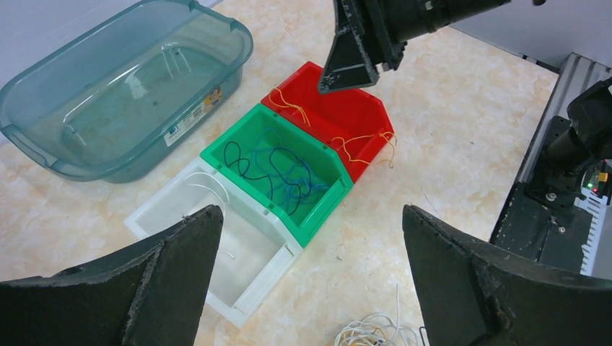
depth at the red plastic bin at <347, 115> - 52.6 centimeters
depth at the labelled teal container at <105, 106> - 54.3 centimeters
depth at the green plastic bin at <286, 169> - 49.1 centimeters
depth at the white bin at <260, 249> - 43.3 centimeters
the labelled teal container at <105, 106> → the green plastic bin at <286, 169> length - 34.6 centimeters
